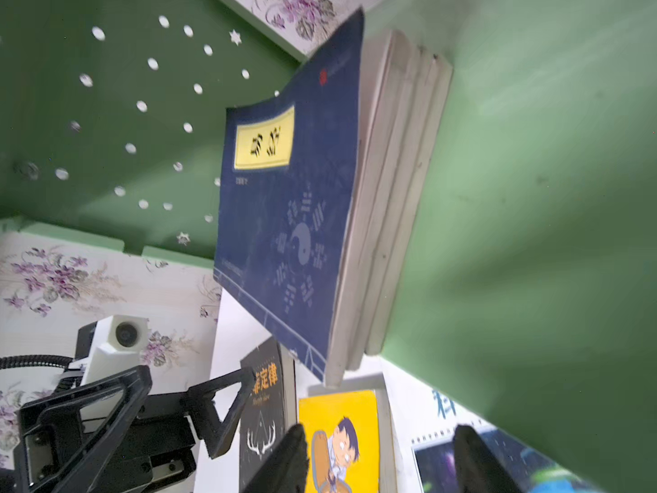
Query: Suppose a cable pulls the yellow book at 339,419 and the navy book at 291,145 toward the lens at the same speed. Does the yellow book at 339,419 arrive first?
Result: no
Query: Quick one, camera's view: which side of the yellow title label at 264,139 is farther from the gripper, right or left?
Result: left
Query: If the picture were flipped upside down, would the yellow book at 339,419 be above the navy book at 291,145?
Result: yes
